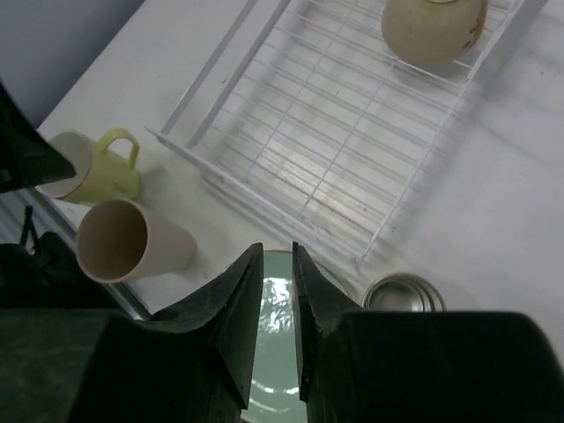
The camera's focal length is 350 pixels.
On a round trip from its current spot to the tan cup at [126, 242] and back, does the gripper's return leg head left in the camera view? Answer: No
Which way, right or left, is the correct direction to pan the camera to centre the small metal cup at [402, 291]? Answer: Right
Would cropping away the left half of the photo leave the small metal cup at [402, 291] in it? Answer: Yes
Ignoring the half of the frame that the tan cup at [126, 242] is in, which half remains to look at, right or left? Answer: Right
